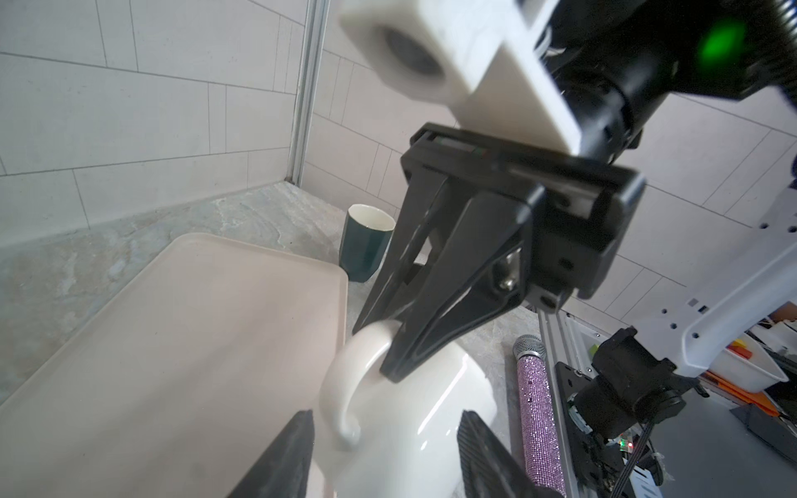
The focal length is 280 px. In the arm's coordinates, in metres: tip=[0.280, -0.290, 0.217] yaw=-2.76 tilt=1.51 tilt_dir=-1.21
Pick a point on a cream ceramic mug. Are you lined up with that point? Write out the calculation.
Cream ceramic mug: pixel (386, 452)
Going straight down, the gripper lands: below the image
Offset right in the image: about 0.009 m
Offset up in the image: about 0.007 m
Image right, in the arm's axes = (cos(yaw), sin(yaw)) = (cos(-2.76), sin(-2.76)) = (-0.928, -0.372)
Image up, in the arm's axes = (-sin(yaw), cos(yaw)) = (0.372, -0.928)
Move = offset right * image right + offset up * image up = 0.009 * (-0.928, -0.372) + 0.007 * (0.372, -0.928) = (-0.006, -0.010) m
Goal = tip + move = (0.280, -0.290) + (-0.006, -0.010) = (0.274, -0.300) m
Length of the move = sqrt((-0.006)^2 + (-0.010)^2) = 0.012 m
Lined up (within 0.02 m)? 0.012 < 0.02, so yes
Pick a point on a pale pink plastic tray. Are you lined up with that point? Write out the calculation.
Pale pink plastic tray: pixel (156, 407)
Going straight down, the gripper lands: below the image
Offset right in the image: about -0.161 m
Offset up in the image: about 0.100 m
Image right, in the arm's axes = (cos(yaw), sin(yaw)) = (cos(-2.76), sin(-2.76)) = (-0.928, -0.372)
Image up, in the arm's axes = (-sin(yaw), cos(yaw)) = (0.372, -0.928)
Move = offset right * image right + offset up * image up = -0.161 * (-0.928, -0.372) + 0.100 * (0.372, -0.928) = (0.187, -0.033) m
Goal = tip + move = (0.280, -0.290) + (0.187, -0.033) = (0.467, -0.323) m
Length of the move = sqrt(0.187^2 + (-0.033)^2) = 0.190 m
Lined up (within 0.02 m)? 0.190 >= 0.02, so no
